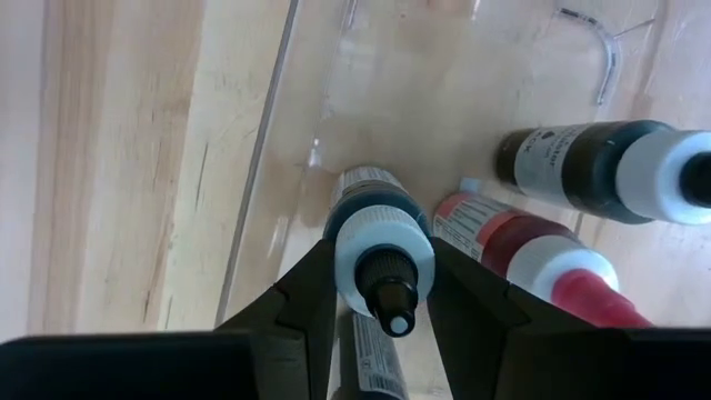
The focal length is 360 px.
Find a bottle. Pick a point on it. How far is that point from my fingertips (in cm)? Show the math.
Where the fingertips would meet: pixel (389, 258), depth ≈ 10.9 cm
Bottle: pixel (623, 171), depth ≈ 11.2 cm
Forward = object depth - fingertip depth = 11.2 - 10.9 = 0.3 cm
Right of the fingertips ≈ 7.4 cm
Down from the fingertips ≈ -2.6 cm
Straight-line distance = sqrt(forward^2 + right^2 + down^2) = sqrt(0.3^2 + 7.4^2 + (-2.6)^2) = 7.8 cm
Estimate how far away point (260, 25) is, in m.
0.181
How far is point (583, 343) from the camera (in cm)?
4.2
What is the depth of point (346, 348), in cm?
16.3
